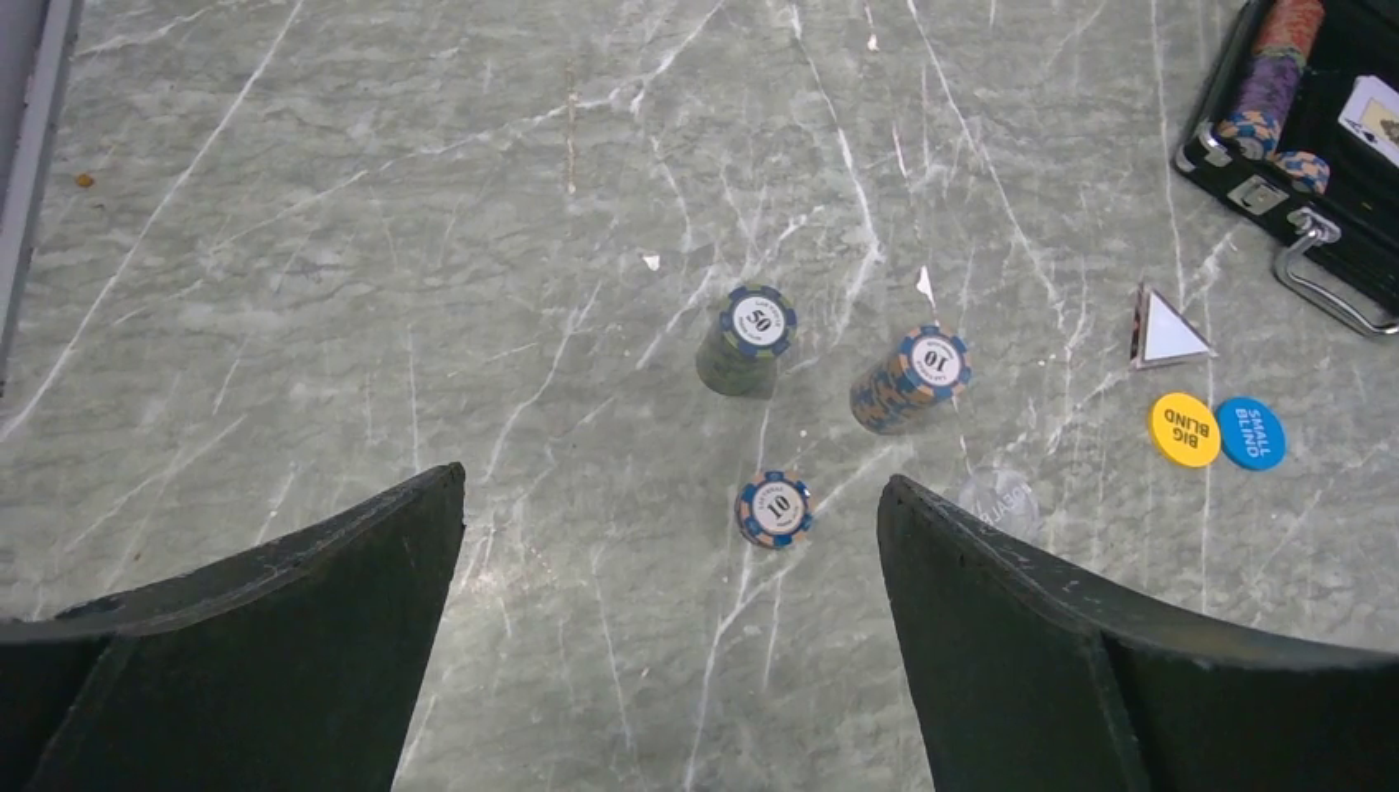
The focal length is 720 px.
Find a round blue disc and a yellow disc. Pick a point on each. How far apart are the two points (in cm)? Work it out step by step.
Round blue disc: at (1251, 428), depth ≈ 46.9 cm
Yellow disc: at (1182, 428), depth ≈ 45.9 cm
Difference in the image plane ≈ 5.4 cm
Depth difference = 46.9 - 45.9 = 1.0 cm
Straight-line distance = √(difference in the image plane² + depth difference²) = √(5.4² + 1.0²) = 5.5 cm
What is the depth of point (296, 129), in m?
0.415
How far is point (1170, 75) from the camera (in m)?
0.572
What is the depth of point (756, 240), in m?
0.450
